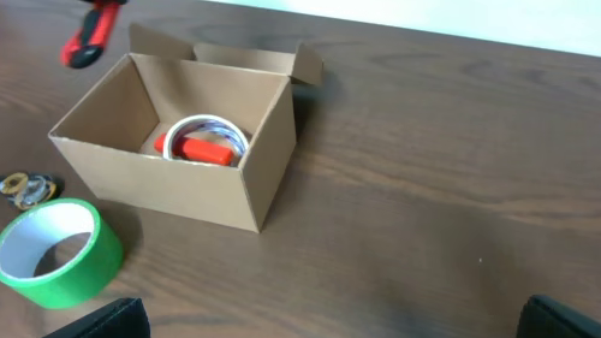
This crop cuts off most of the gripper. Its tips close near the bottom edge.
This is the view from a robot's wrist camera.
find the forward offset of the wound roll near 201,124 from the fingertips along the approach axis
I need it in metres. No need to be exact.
0.35 m
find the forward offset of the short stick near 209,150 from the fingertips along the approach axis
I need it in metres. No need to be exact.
0.32 m
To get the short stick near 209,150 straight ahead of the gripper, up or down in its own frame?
down
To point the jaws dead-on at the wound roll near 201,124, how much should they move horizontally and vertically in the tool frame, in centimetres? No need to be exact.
15 cm left and 5 cm down
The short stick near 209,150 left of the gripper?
yes
